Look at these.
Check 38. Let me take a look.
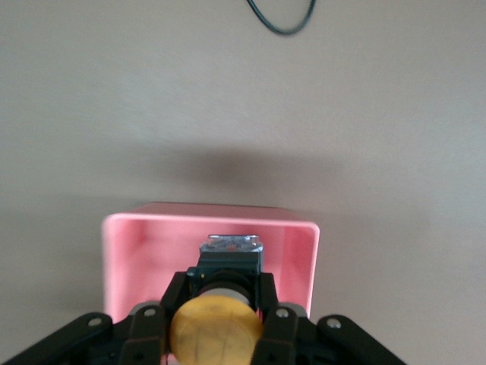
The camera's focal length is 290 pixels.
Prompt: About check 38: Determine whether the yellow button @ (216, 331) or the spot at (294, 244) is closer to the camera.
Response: the yellow button @ (216, 331)

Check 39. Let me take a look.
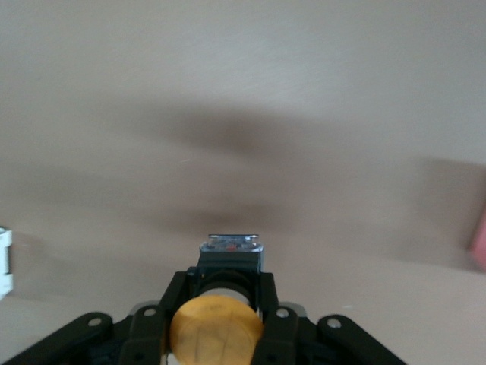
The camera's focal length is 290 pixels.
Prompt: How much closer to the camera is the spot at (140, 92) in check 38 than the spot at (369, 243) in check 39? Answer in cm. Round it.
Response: 5 cm

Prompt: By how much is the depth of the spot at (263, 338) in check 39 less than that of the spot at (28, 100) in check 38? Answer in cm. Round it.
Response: 15 cm

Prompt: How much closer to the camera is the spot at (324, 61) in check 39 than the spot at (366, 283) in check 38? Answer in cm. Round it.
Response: 4 cm

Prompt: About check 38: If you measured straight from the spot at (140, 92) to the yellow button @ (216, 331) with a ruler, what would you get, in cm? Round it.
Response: 21 cm

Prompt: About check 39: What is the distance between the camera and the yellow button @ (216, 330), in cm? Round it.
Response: 12 cm

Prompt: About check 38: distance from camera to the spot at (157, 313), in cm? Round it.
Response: 12 cm

